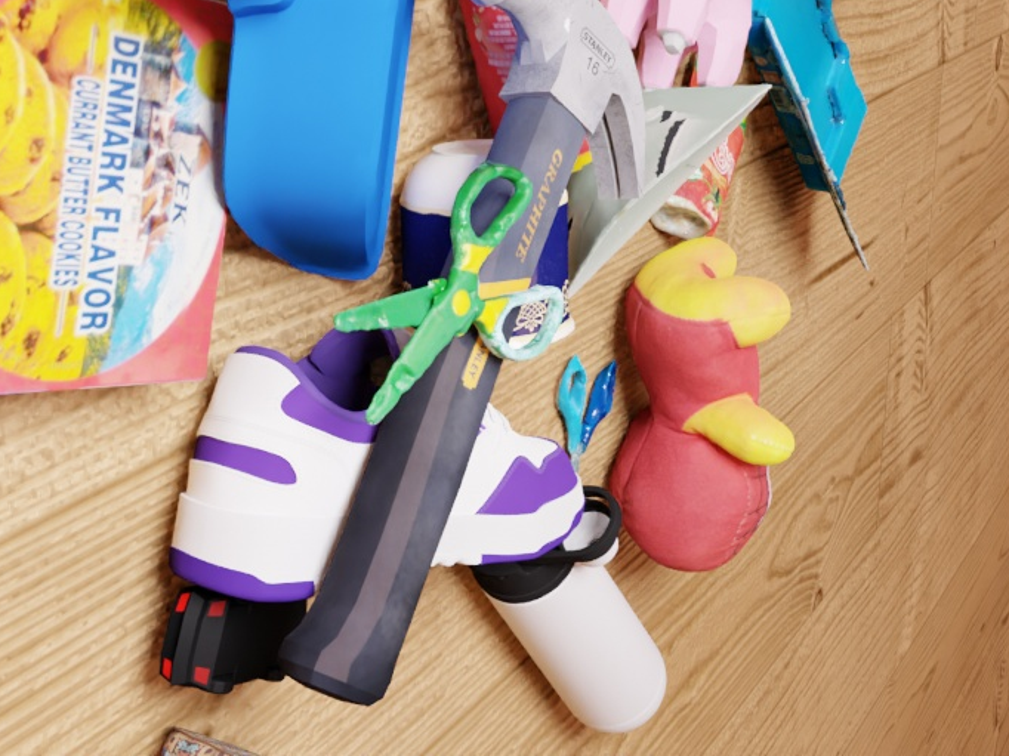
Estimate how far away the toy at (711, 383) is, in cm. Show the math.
Edge pixels: (717, 238), (690, 572)
Actual size across the view ≈ 21.6 cm
Apparent size = √((717 − 690)² + (572 − 238)²) = 335 px
Focal length ≈ 1360 px
Depth = focal length × actual size ÷ apparent size = 1360 × 21.6 ÷ 335 = 87.7 cm
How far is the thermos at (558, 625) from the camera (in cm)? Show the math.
Edge pixels: (520, 561), (637, 728)
Actual size across the view ≈ 12.1 cm
Apparent size = √((637 − 520)² + (728 − 561)²) = 204 px
Depth = focal length × actual size ÷ apparent size = 1360 × 12.1 ÷ 204 = 80.7 cm
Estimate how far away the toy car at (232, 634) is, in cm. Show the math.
Edge pixels: (166, 623), (298, 623)
Actual size across the view ≈ 5.6 cm
Apparent size = 298 − 166 = 132 px
Depth = focal length × actual size ÷ apparent size = 1360 × 5.6 ÷ 132 = 57.7 cm
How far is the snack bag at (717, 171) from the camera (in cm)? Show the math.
Edge pixels: (695, 53), (655, 228)
Actual size across the view ≈ 12.2 cm
Apparent size = √((695 − 655)² + (228 − 53)²) = 180 px
Depth = focal length × actual size ÷ apparent size = 1360 × 12.2 ÷ 180 = 92.2 cm
